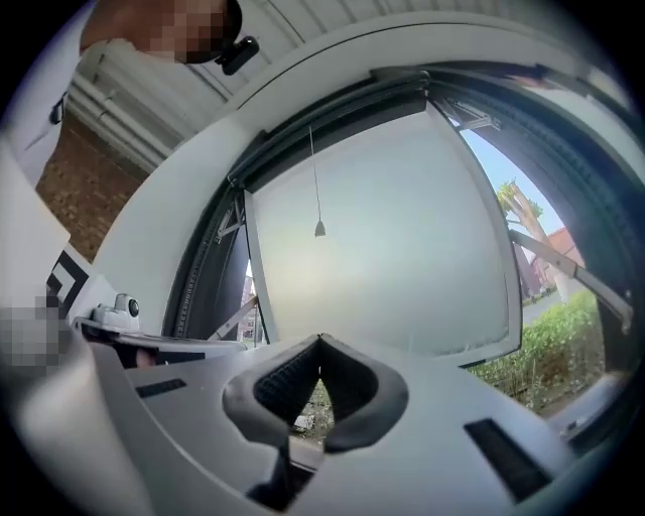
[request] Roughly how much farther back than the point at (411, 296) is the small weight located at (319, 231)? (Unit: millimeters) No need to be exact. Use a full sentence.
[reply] The extra depth of the small weight located at (319, 231) over the point at (411, 296) is 124 mm.
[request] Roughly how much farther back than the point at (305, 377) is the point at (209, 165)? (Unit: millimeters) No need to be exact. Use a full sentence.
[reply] The extra depth of the point at (209, 165) over the point at (305, 377) is 443 mm.
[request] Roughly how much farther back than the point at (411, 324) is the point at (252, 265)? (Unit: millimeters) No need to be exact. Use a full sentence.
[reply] The extra depth of the point at (252, 265) over the point at (411, 324) is 203 mm.
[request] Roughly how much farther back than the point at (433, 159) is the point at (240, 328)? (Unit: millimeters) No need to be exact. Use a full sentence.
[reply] The extra depth of the point at (240, 328) over the point at (433, 159) is 123 mm.
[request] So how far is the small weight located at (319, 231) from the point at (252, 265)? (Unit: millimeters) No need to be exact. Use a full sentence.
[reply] The point at (252, 265) lies at a distance from the small weight located at (319, 231) of about 288 mm.
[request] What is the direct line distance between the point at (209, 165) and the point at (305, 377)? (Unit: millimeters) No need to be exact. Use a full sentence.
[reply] The distance separating the point at (209, 165) and the point at (305, 377) is roughly 831 mm.
